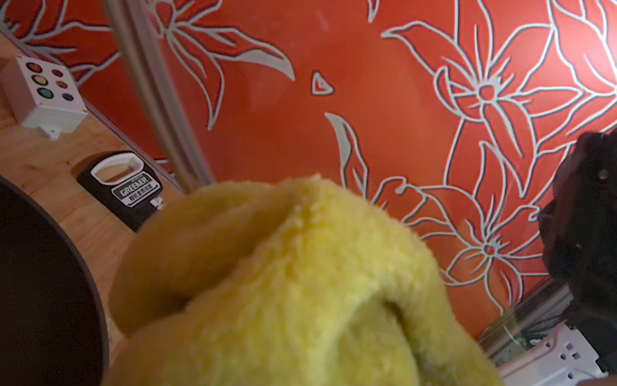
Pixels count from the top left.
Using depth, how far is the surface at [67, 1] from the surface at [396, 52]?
52.0 cm
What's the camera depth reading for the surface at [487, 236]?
68.2 cm
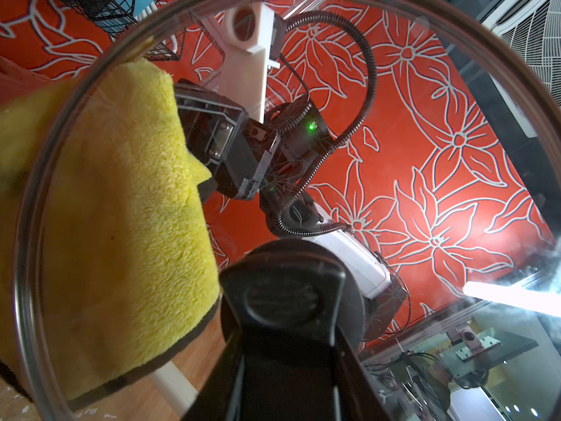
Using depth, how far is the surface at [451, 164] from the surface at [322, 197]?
40.5 cm
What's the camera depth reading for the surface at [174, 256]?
12.9 cm
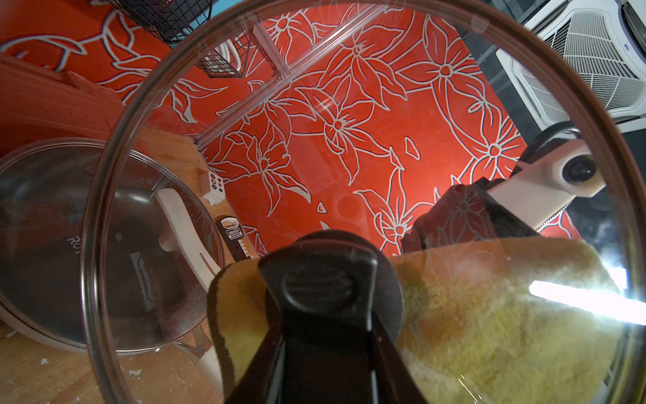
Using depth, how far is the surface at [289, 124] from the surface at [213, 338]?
78.7 cm
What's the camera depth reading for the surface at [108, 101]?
46.2 cm
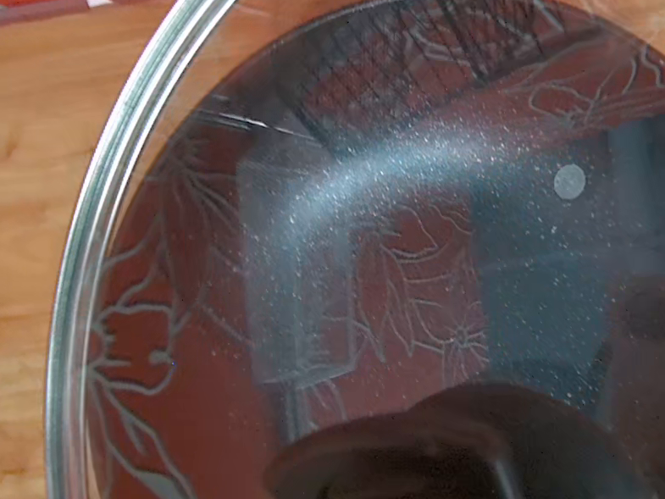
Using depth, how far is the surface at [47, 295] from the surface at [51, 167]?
8.1 cm
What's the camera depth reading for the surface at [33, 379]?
40.0 cm
